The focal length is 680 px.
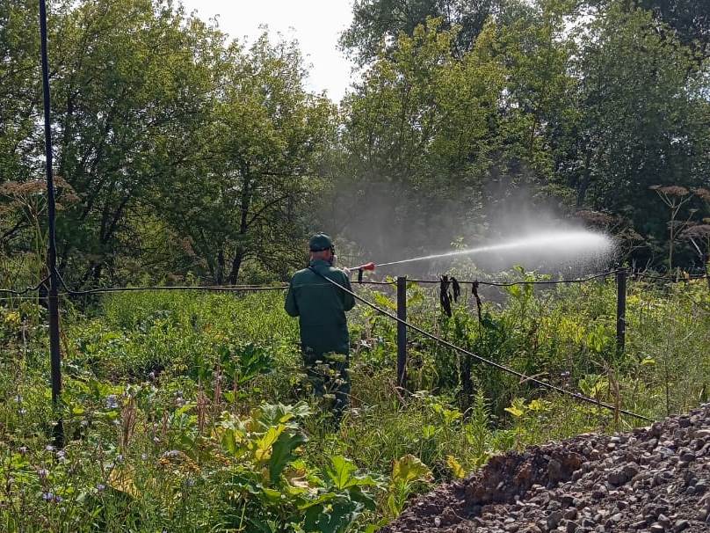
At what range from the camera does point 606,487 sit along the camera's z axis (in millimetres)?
3018

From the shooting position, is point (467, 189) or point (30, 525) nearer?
point (30, 525)

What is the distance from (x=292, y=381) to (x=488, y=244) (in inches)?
558

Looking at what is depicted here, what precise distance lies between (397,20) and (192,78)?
12669 mm

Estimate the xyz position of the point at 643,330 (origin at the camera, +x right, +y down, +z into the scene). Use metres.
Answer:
(3.10, 0.68, 7.33)

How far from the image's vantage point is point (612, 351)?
23.4ft

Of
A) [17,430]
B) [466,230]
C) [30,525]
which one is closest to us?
[30,525]

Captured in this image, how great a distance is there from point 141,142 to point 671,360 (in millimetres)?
13672

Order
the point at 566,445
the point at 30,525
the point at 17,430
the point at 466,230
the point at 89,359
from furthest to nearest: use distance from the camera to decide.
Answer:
the point at 466,230, the point at 89,359, the point at 17,430, the point at 566,445, the point at 30,525

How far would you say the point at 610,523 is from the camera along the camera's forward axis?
2.73 meters

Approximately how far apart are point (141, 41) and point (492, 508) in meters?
15.6

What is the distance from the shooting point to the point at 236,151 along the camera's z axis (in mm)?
17844

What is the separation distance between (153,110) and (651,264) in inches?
564

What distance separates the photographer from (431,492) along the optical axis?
349cm

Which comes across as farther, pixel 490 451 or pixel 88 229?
pixel 88 229

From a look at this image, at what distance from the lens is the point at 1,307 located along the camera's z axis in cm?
743

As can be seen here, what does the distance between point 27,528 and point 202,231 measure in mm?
15292

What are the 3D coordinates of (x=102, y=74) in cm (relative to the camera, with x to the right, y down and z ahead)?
(-565, -430, 1528)

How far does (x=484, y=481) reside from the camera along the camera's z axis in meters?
3.45

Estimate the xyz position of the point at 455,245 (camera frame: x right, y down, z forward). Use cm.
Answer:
(163, -33, 1105)

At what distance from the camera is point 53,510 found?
3.00m

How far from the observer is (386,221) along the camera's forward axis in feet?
63.3

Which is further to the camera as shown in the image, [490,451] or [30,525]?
[490,451]
